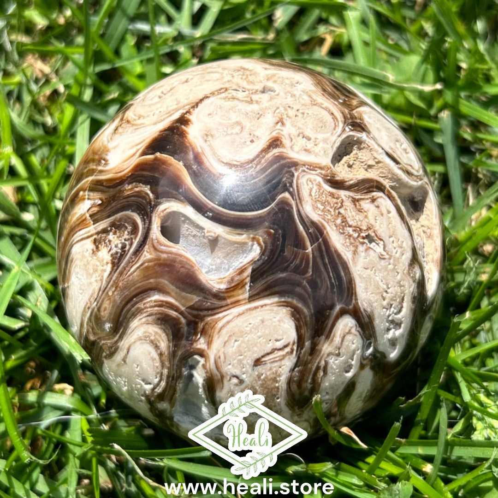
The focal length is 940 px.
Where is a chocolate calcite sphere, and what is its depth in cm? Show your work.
Pixel: (251, 245)
Endpoints: (57, 248), (440, 245)
Size in the image = √((440 − 57)² + (248 − 245)²) = 383 px
Physical size ≈ 7.4 cm
Depth = focal length × physical size ÷ size in the image = 940 × 7.4 ÷ 383 = 18.2 cm
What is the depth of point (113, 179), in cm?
18.7
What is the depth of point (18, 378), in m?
0.227
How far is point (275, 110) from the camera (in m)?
0.184
